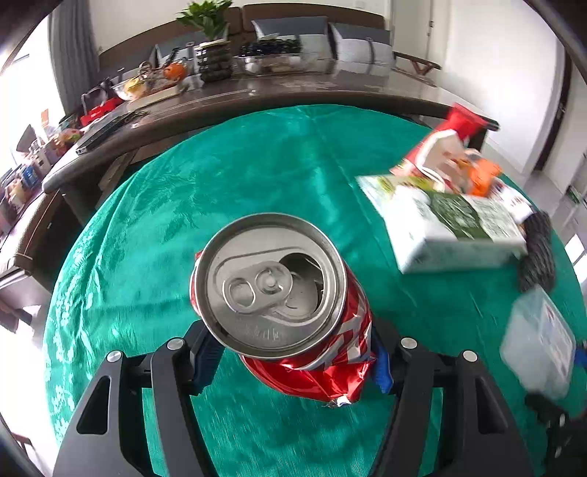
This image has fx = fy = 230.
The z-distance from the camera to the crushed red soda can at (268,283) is 7.6 cm.
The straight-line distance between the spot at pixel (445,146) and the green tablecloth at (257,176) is 18.3 cm.
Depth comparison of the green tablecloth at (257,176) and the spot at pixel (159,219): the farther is the green tablecloth at (257,176).
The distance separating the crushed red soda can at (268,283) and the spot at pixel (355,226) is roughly 10.9 cm.
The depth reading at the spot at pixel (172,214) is 18.1 cm.
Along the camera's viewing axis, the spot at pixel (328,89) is 34.5 cm out.
